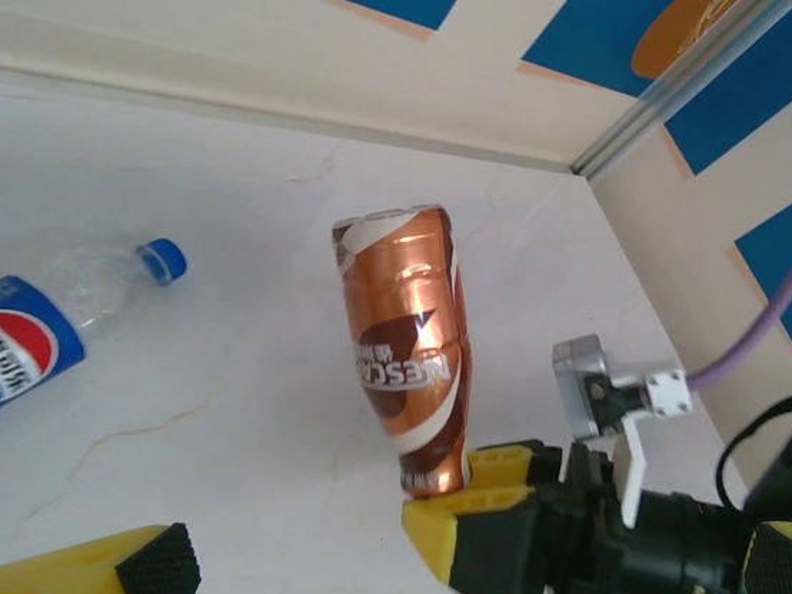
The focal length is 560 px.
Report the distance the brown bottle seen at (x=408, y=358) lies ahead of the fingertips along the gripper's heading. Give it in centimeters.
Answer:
I'd say 14.3 cm.
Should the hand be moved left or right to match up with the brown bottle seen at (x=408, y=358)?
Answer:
Pretty sure it's left.
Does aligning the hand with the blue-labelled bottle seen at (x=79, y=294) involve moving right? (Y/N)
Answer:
N.
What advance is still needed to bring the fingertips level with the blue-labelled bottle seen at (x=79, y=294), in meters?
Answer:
0.242 m in the pointing direction.
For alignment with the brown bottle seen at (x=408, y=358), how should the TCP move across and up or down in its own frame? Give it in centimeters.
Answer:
It's 2.4 cm left and 3.8 cm down in the gripper's frame.
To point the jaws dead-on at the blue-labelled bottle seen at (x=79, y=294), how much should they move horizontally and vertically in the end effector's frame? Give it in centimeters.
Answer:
You'd move 23.0 cm left and 4.6 cm down.
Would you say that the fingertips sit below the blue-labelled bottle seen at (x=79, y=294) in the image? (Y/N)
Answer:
Y.
